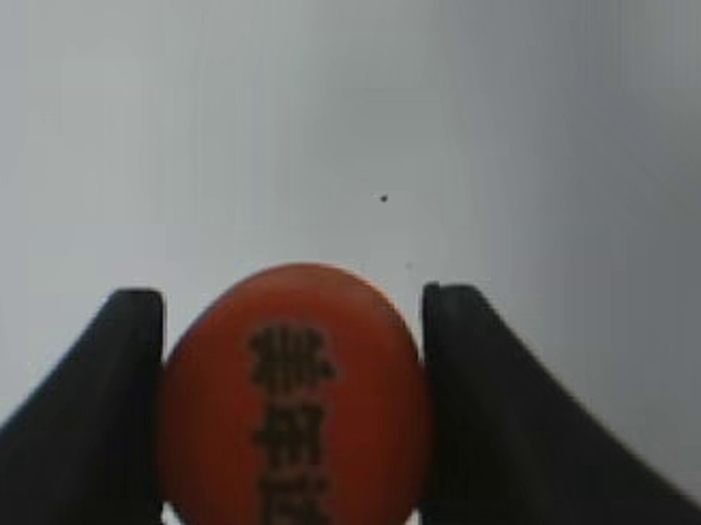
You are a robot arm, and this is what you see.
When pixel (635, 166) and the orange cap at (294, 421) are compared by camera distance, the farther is pixel (635, 166).
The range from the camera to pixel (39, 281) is 0.239 m.
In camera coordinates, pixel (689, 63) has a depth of 0.227 m.
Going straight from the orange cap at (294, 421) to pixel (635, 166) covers 0.150 m.
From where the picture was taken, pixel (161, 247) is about 0.237 m away.
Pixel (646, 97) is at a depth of 0.228 m.
